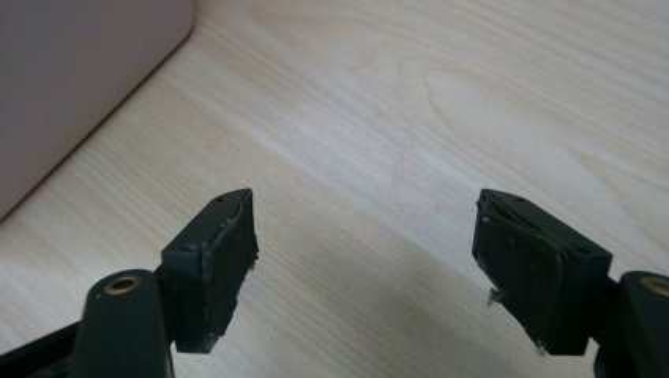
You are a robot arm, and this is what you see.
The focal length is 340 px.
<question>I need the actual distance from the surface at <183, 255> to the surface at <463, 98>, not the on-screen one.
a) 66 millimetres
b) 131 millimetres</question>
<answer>b)</answer>
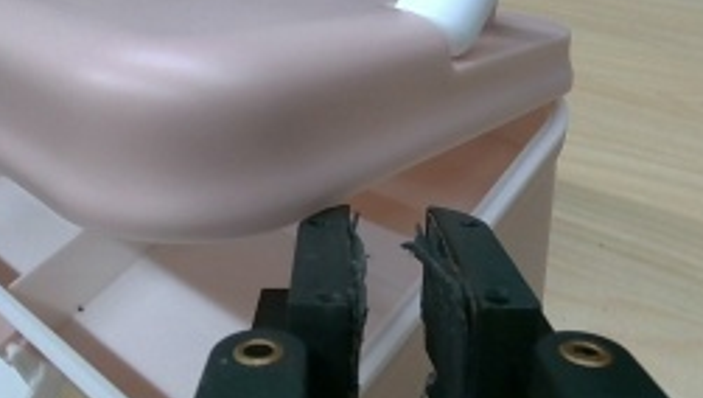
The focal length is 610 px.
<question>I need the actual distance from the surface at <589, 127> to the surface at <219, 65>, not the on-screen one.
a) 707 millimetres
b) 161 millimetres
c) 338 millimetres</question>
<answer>c)</answer>
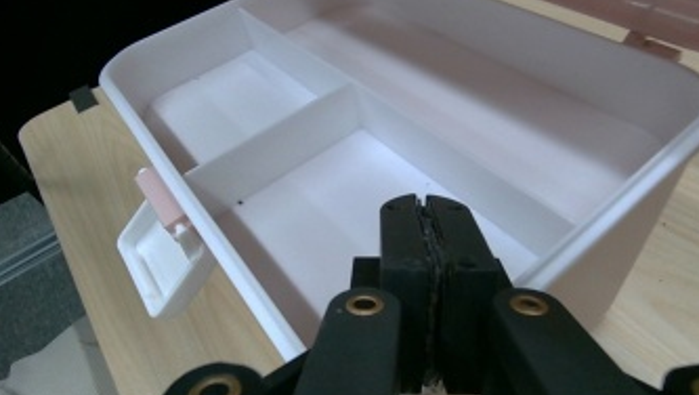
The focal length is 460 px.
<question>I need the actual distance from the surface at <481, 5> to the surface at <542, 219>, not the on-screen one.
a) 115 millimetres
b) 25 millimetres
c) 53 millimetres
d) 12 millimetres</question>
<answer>a)</answer>
